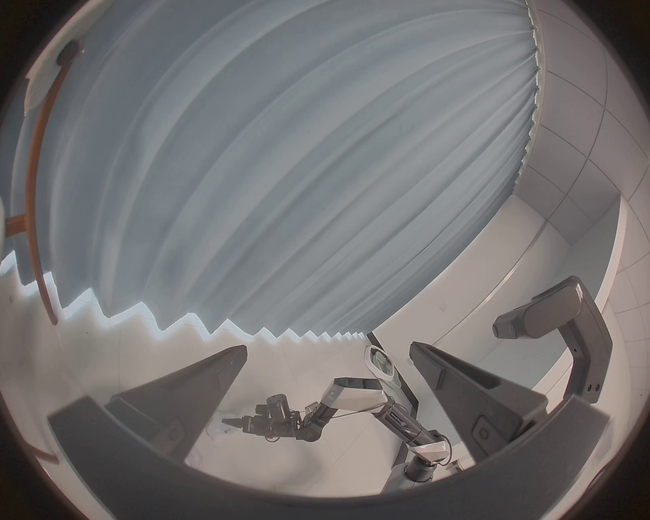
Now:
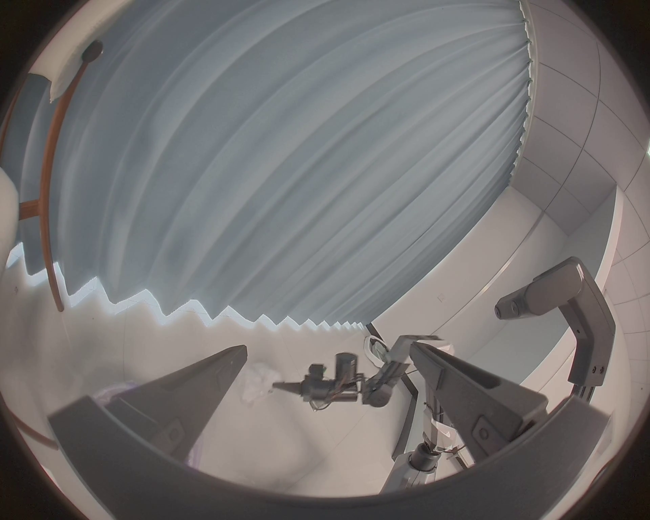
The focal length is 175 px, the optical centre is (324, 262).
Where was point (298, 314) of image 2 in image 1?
[299, 326]
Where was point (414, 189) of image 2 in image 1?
[423, 201]
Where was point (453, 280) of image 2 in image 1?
[456, 289]
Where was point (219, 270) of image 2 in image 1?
[217, 284]
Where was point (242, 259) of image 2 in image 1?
[242, 273]
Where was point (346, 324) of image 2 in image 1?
[347, 334]
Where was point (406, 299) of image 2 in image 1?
[408, 308]
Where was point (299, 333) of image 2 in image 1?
[299, 345]
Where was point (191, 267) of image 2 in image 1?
[187, 282]
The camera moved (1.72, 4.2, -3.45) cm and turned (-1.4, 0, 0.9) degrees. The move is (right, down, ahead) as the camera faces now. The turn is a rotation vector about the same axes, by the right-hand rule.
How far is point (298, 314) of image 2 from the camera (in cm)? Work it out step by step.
Match in image 1: (299, 326)
Lens distortion: small
Without the rotation = (299, 326) rotated by (1.4, 0, -0.9) degrees = (300, 322)
Parallax in y = 322 - 314 = 8 px, too small to triangulate
Estimated depth: about 107.0 cm
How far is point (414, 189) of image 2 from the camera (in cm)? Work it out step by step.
Match in image 1: (423, 201)
Lens distortion: too large to triangulate
Estimated depth: about 72.8 cm
